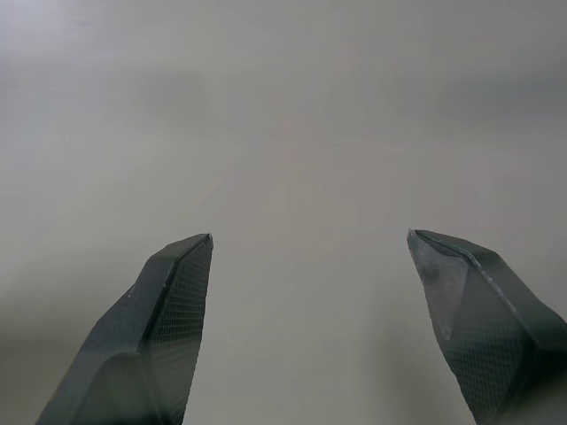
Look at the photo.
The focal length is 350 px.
how far between the spot at (496, 274) and the spot at (478, 283)
I need it in millimeters.
Answer:
4 mm
Give me the depth of the spot at (478, 283).
A) 133 mm
B) 69 mm
Answer:
B)
Guess how far the spot at (500, 297) is from the lens.
A) 64 mm
B) 30 mm
C) 14 mm
Answer:
A)
From this vantage point, how far off is the spot at (104, 320)?
A) 42 mm
B) 61 mm
Answer:
B)
